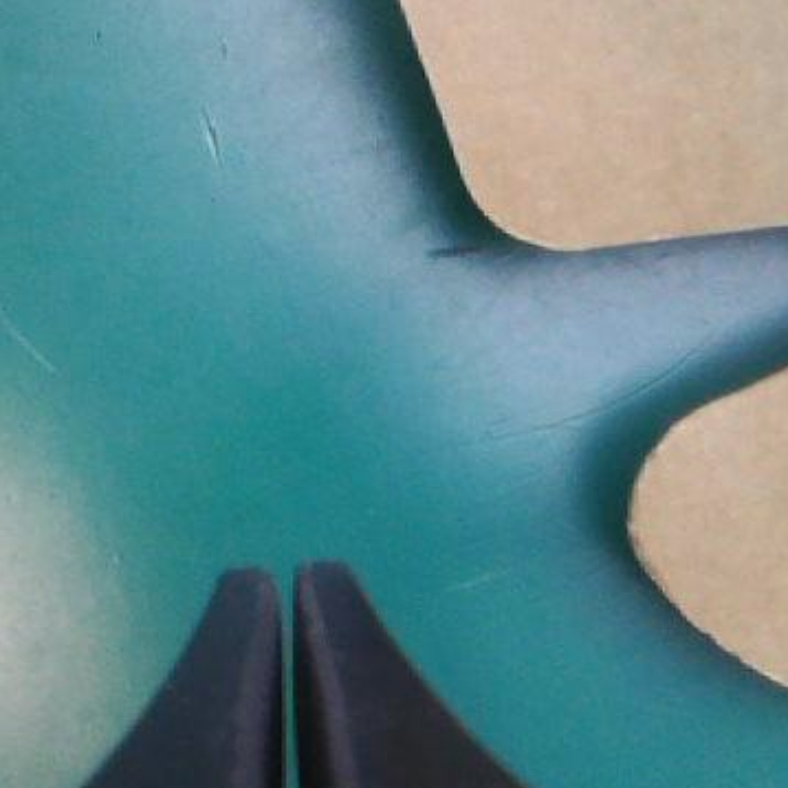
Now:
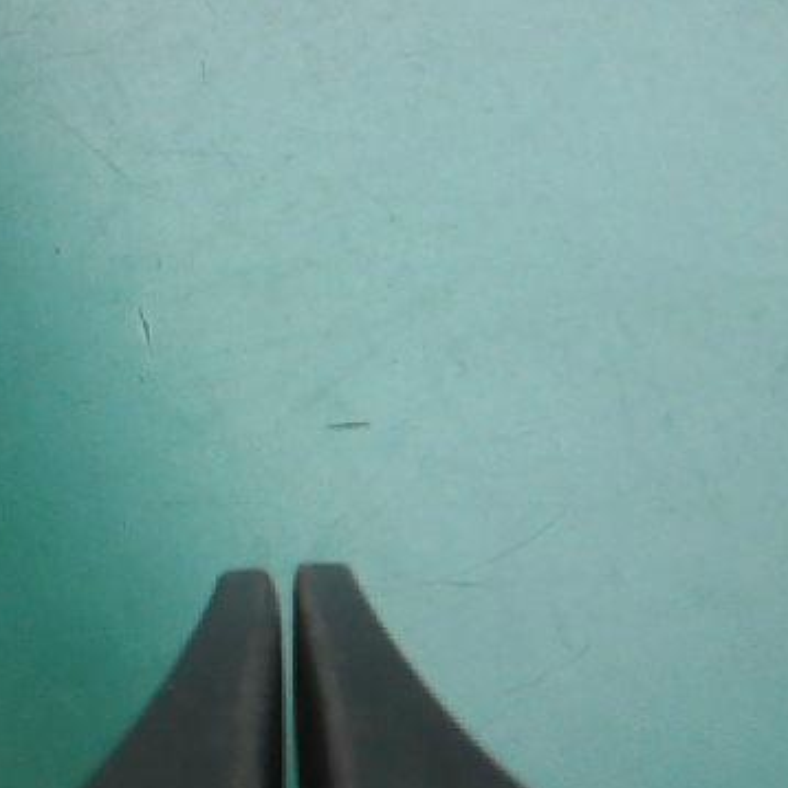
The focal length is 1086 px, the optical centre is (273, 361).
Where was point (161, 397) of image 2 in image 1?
[236, 221]
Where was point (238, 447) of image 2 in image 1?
[326, 280]
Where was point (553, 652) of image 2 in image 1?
[670, 500]
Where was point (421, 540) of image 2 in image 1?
[532, 382]
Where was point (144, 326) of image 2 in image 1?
[210, 133]
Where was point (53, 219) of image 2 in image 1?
out of view
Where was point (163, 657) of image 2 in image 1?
[254, 507]
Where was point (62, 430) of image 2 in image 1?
[126, 262]
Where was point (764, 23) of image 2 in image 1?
out of view
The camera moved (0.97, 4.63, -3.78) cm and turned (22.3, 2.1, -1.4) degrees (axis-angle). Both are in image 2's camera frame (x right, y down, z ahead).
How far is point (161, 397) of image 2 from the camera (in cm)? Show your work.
In image 1: (236, 221)
Lens distortion: small
Corrected for the turn = (236, 221) rotated by (-22.3, -2.1, 1.4) degrees = (192, 650)
Disparity in y = 650 - 397 = 253 px
Pixels from centre = 650 - 361 = 289 px
Depth = (focal length × move down - pixels from centre × move ahead) / disparity = (1086 × 4.63 - 289 × (-3.78)) / 253 = (5028.18 - (-1092.42)) / 253 = 6120.6 / 253 = 24.2 cm
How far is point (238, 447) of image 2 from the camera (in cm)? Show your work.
In image 1: (326, 280)
Lens distortion: small
Corrected for the turn = (326, 280) rotated by (-22.3, -2.1, 1.4) degrees = (284, 715)
Disparity in y = 715 - 447 = 268 px
Pixels from centre = 715 - 361 = 354 px
Depth = (focal length × move down - pixels from centre × move ahead) / disparity = (1086 × 4.63 - 354 × (-3.78)) / 268 = (5028.18 - (-1338.12)) / 268 = 6366.3 / 268 = 23.8 cm
